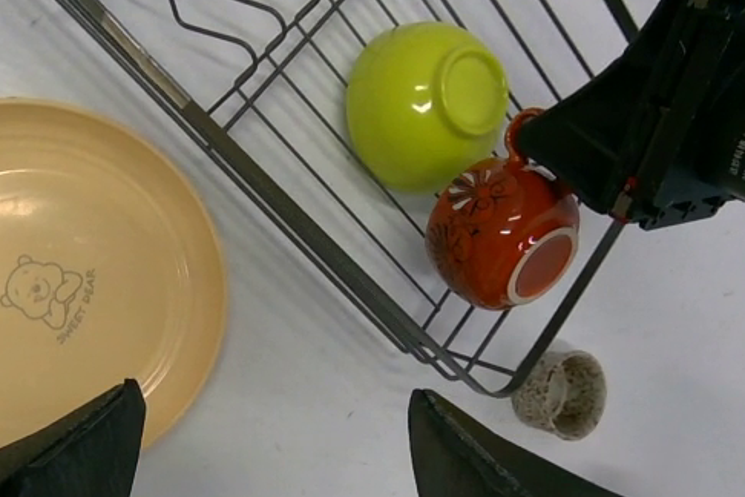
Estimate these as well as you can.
(1) Which sits closer to the camera, the speckled cup at (561, 401) or the lime-green bowl at (428, 89), in this frame?
A: the lime-green bowl
B: the speckled cup
Solution: A
(2) How far does the tan-orange plate at (16, 258) lie from the point of view of this shot?
A: 0.194 metres
B: 0.322 metres
Solution: B
(3) Can you estimate how wide the lime-green bowl at (428, 89) actually is?
A: 0.099 metres
B: 0.051 metres
C: 0.191 metres
Solution: A
